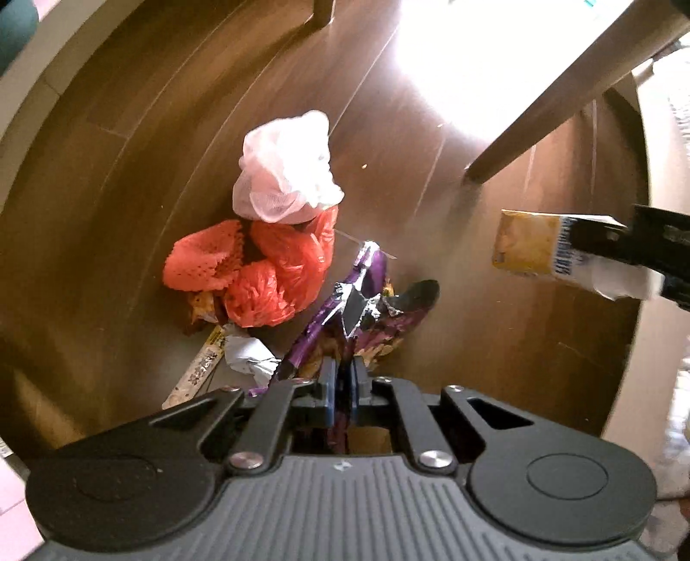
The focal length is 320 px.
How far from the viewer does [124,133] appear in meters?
0.378

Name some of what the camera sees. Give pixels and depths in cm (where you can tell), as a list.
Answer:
- purple chip bag (358, 302)
- crumpled white wrapper (250, 358)
- dark chair leg (561, 99): 20.7 cm
- long yellow wrapper (199, 371): 37.0 cm

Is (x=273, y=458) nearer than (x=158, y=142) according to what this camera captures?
Yes

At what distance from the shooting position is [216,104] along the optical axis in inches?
15.29

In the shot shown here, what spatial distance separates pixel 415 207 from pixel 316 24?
0.369 m

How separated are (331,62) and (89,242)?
1.488ft

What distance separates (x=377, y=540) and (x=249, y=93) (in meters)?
0.497

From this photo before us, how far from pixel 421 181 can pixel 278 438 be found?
1.281 feet

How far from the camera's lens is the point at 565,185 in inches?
16.22

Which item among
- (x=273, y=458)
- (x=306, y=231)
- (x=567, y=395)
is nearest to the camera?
(x=273, y=458)

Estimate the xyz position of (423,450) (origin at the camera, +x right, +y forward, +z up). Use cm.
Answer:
(1.8, 6.3, -3.5)

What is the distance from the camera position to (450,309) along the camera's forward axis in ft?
1.274

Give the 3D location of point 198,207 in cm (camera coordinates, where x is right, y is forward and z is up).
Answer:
(-18.6, 38.2, 10.7)

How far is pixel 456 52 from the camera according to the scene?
41.4 centimetres

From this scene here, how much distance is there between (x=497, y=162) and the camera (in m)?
0.347

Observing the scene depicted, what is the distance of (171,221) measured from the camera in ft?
1.242

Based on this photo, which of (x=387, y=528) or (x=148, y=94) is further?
(x=148, y=94)

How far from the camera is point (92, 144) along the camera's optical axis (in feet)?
1.221
